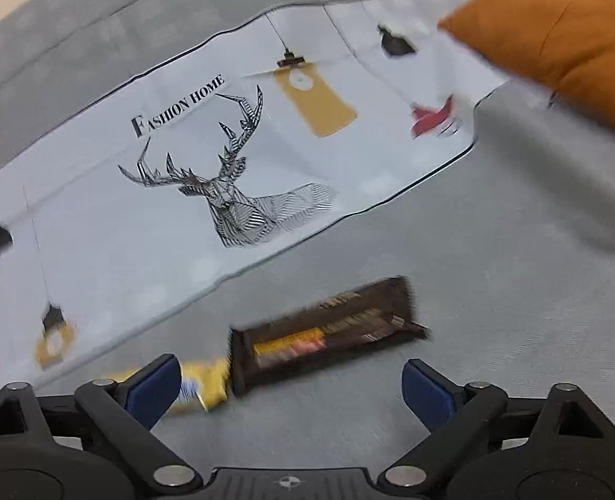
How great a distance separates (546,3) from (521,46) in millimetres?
78

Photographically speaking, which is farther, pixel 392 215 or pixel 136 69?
pixel 136 69

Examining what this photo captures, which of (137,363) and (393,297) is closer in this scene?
(393,297)

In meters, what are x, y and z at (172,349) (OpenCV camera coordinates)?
(-0.101, 0.074, 0.277)

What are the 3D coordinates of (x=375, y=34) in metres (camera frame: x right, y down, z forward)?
(0.097, -0.304, 0.491)

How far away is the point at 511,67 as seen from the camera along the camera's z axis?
41.6 centimetres

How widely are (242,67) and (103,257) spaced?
274 mm

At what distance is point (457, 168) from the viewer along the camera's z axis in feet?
1.121

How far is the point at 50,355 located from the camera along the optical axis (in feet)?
1.063

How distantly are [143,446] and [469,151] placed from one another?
370 millimetres

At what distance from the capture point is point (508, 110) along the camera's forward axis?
0.311 m

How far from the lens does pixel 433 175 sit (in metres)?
0.349

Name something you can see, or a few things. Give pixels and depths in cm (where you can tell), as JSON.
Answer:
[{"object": "deer", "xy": [231, 201], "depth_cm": 39.7}, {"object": "brown packet", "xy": [326, 331], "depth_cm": 22.1}, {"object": "orange cushion", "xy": [610, 32]}, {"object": "yellow bar", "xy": [200, 384], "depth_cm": 21.6}]

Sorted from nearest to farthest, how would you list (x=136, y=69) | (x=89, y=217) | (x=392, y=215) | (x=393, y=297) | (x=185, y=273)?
(x=393, y=297), (x=392, y=215), (x=185, y=273), (x=89, y=217), (x=136, y=69)

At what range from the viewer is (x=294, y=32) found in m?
0.456

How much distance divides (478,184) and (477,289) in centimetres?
12.5

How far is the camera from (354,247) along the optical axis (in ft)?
0.993

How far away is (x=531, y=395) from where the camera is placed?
152 mm
